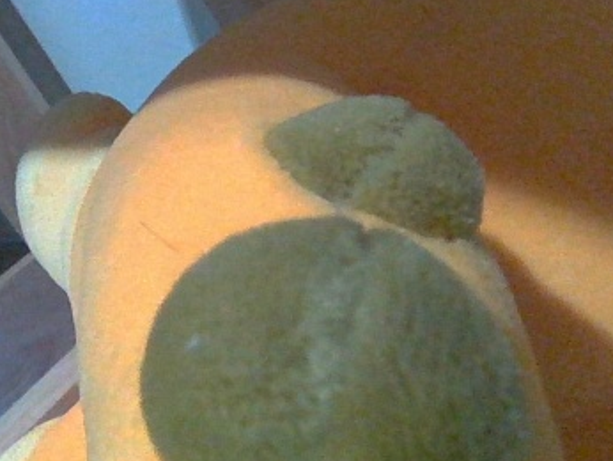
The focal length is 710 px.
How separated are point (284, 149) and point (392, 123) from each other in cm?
1.0

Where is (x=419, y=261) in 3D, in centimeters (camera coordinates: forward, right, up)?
(5.8, 0.9, -0.2)

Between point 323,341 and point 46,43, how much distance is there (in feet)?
1.517

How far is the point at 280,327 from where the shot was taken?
0.052 metres

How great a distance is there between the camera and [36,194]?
13.7 centimetres

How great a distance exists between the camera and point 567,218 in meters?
0.107

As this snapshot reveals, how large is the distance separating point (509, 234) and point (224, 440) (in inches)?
2.49

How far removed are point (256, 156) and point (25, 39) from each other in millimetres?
444

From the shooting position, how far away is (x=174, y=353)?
54mm

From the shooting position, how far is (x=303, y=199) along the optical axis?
64 mm

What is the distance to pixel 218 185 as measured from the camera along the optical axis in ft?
0.223

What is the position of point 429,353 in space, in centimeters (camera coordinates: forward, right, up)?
(5.5, 0.9, -0.9)

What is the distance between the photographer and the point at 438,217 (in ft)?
0.211

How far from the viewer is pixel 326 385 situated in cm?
5.2

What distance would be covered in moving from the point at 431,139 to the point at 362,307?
20mm

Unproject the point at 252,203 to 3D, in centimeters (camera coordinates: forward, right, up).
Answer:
(6.5, -0.5, 0.3)

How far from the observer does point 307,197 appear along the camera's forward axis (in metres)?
0.064
